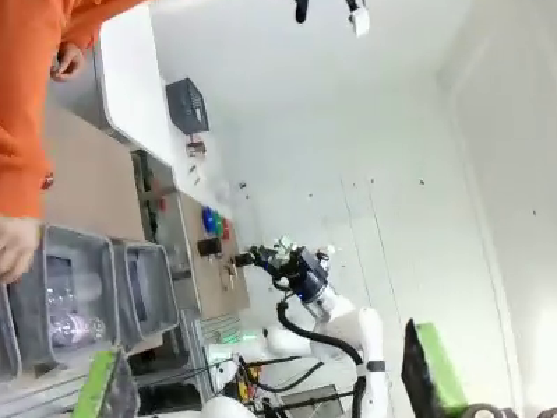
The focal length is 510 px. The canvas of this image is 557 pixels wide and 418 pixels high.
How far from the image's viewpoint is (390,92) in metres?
4.012

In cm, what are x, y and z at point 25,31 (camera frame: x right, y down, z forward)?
(-30.9, -22.1, 54.3)

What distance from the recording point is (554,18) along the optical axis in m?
1.986

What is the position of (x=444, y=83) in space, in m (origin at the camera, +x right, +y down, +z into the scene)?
(1.375, -1.030, 3.931)

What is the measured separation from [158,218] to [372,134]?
2243mm

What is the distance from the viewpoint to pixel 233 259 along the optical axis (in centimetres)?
311.0

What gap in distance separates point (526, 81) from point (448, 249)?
66.49 inches

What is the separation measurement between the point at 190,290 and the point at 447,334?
2.405 m

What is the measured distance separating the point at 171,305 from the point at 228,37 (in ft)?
7.053

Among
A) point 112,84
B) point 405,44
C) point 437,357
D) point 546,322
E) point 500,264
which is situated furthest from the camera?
point 500,264

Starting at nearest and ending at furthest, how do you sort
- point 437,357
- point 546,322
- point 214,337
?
point 437,357 → point 214,337 → point 546,322

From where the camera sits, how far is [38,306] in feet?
2.269

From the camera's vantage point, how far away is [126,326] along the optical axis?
41.39 inches

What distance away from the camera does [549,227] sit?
8.771 ft

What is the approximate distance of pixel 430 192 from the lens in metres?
3.911

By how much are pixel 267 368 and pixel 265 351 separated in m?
0.652

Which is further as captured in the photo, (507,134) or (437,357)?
(507,134)

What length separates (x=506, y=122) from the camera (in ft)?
9.705

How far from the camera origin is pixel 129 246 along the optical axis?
1.116 meters

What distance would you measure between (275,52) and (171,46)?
2.310 feet

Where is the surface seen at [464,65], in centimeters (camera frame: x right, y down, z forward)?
(135.2, -103.6, 339.9)

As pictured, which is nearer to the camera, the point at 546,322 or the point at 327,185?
the point at 546,322

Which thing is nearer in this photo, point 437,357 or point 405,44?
point 437,357
